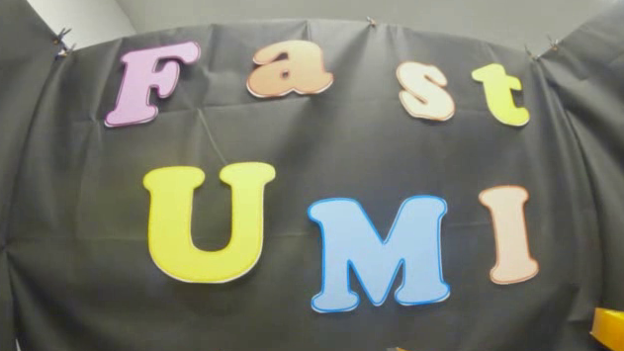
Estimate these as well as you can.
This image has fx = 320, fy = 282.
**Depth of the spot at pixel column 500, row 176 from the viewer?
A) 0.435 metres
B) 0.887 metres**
B

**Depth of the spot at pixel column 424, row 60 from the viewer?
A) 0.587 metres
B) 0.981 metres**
B

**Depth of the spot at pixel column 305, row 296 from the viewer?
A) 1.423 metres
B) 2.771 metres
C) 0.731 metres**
C

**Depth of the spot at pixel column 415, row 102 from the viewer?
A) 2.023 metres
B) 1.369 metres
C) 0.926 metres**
C

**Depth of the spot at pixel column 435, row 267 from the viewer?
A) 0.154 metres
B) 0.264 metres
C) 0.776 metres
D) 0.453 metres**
C

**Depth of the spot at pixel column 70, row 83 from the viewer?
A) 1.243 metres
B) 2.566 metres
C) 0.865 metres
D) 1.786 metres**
C

